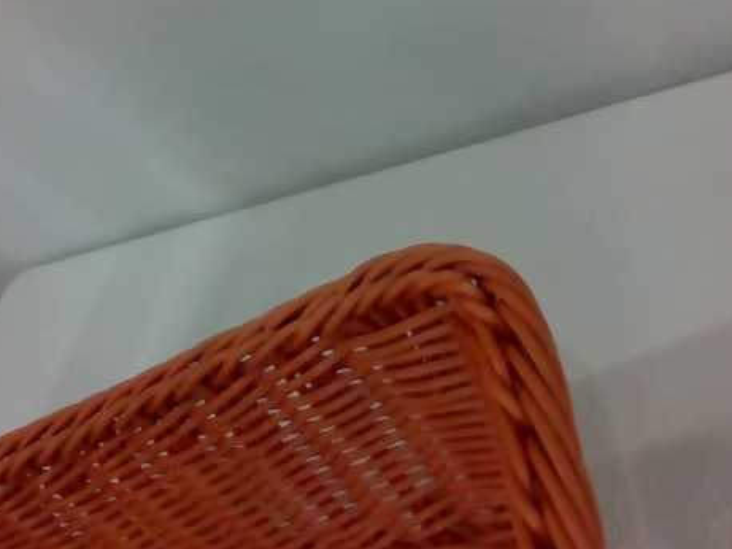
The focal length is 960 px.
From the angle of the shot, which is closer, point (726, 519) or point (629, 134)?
point (726, 519)

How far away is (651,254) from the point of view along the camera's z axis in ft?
1.19

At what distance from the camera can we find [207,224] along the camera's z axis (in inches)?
25.17

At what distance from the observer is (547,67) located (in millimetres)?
427

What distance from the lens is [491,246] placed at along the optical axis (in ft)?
1.40

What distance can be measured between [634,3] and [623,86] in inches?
1.94

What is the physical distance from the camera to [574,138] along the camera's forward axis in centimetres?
42.9

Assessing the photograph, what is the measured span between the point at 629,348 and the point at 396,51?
0.582 ft

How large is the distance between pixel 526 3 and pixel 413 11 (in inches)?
1.92

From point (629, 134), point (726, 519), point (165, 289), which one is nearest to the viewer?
point (726, 519)

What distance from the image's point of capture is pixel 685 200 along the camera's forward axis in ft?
1.20

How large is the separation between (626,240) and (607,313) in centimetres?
3.2

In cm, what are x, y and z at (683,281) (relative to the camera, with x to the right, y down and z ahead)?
(11.2, 0.2, 34.7)

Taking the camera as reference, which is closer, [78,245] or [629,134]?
[629,134]

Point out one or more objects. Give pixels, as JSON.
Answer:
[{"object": "orange basket", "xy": [446, 391]}]

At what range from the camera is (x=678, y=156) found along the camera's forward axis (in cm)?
38.1

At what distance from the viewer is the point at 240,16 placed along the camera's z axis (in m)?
0.44

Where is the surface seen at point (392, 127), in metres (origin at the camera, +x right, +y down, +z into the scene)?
(0.014, -0.076, 0.495)
